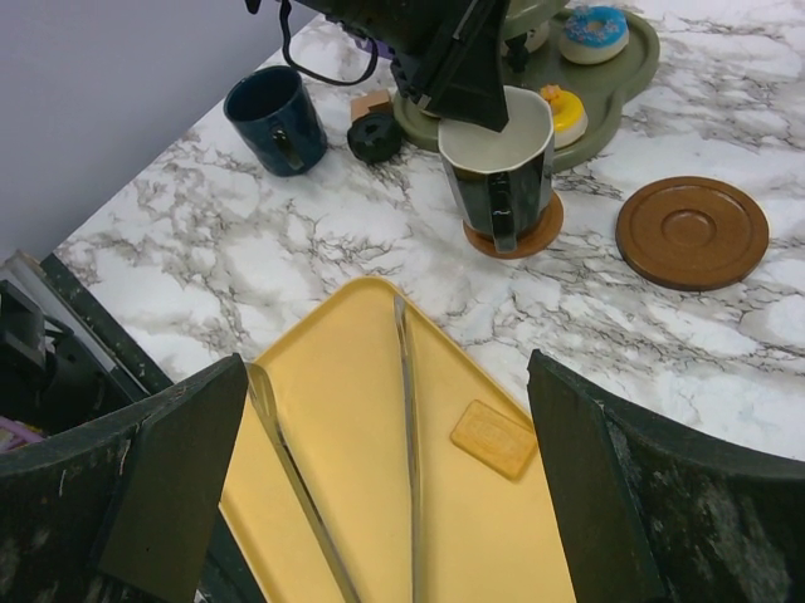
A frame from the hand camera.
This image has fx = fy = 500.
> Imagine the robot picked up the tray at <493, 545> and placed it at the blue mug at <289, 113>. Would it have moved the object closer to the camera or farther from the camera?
farther
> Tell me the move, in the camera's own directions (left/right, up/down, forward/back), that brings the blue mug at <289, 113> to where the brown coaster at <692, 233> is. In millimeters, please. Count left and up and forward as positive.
-350, -137, -106
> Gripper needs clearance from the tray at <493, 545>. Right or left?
left
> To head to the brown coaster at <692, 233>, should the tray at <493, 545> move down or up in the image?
up
